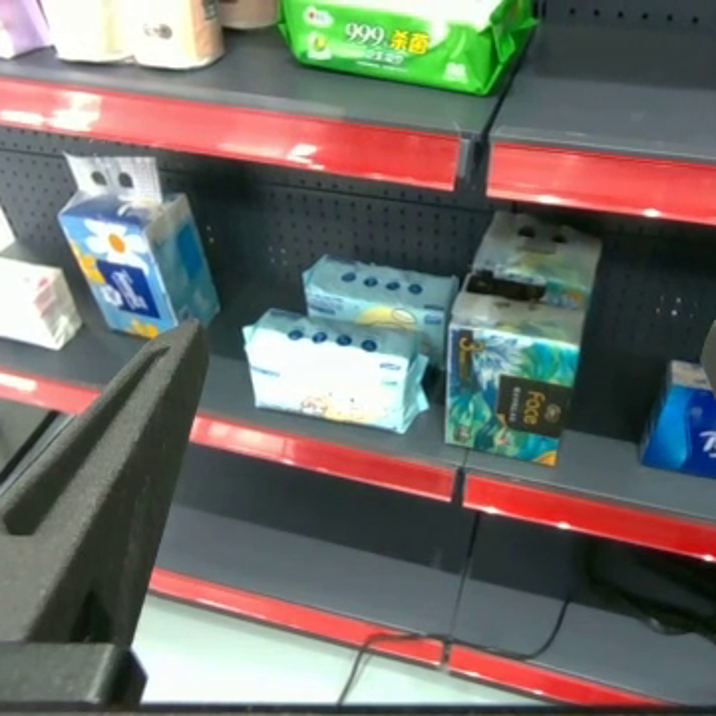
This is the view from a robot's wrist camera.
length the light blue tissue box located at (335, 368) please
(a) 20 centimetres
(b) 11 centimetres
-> a
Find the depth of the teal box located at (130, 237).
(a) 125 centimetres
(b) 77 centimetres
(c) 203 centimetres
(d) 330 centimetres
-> b
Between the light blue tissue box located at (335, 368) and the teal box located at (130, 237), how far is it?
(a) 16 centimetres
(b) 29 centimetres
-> b
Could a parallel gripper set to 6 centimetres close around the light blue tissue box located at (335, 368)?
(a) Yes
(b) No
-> b
